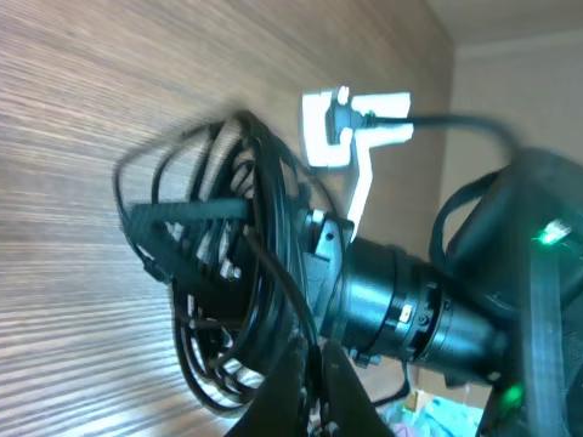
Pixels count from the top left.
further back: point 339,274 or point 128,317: point 128,317
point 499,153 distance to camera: 79.0 centimeters
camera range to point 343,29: 52.8 centimeters
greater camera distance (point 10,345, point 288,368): point 10,345
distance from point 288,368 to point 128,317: 29.5 centimeters
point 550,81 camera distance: 73.4 centimeters
